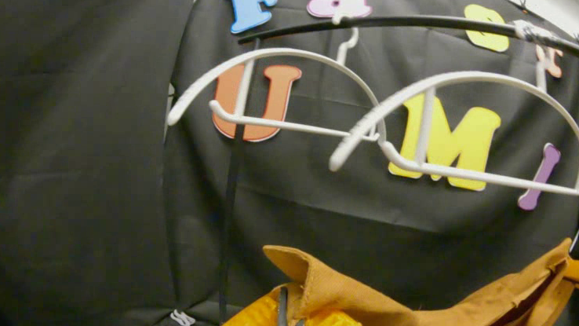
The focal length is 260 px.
Depth reading at the spot at x=447, y=298 (mm)? Return JSON. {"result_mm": 688}
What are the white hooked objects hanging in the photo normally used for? They are normally used for hanging up clothes.
Hey, which is nearer the camera, the spot at x=504, y=214 or the spot at x=223, y=38? Return JSON. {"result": "spot at x=504, y=214"}
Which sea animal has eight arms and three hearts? An octopus has eight arms and three hearts.
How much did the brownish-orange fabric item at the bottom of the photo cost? The photo doesn't show its price, so I can't tell.
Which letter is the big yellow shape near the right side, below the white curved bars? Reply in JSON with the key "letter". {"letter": "M"}
